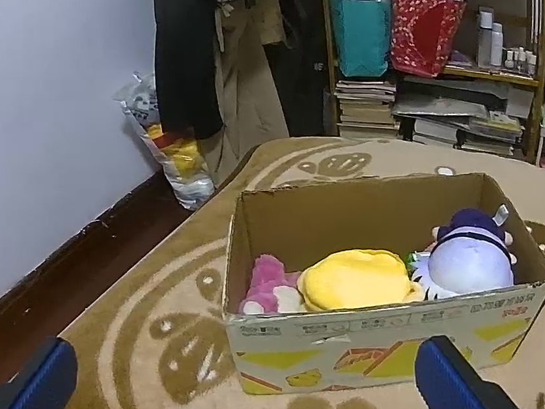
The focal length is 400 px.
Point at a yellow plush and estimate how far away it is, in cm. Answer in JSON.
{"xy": [351, 279], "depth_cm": 28.6}
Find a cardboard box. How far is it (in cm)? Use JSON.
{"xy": [336, 350], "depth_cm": 26.6}
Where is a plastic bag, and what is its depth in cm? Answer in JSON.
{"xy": [178, 152], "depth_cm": 126.3}
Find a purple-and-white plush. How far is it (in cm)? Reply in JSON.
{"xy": [471, 258], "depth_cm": 25.1}
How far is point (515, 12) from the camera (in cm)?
98.6
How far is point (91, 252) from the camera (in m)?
1.245
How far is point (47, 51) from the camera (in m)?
0.954
